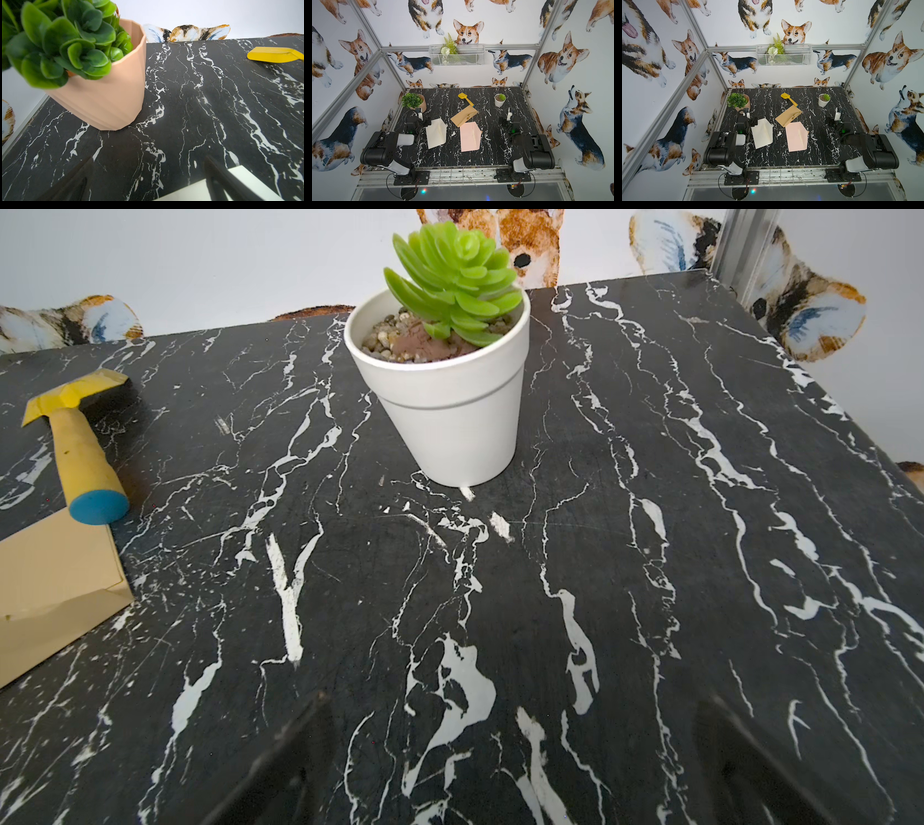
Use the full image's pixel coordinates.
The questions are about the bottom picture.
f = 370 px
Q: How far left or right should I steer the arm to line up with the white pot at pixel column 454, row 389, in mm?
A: 29 millimetres to the left.
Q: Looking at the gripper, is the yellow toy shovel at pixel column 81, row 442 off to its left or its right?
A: Left.
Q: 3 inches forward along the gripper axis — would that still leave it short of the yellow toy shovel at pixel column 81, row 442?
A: Yes.
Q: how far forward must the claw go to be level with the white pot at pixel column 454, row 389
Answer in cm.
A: 10.8 centimetres.
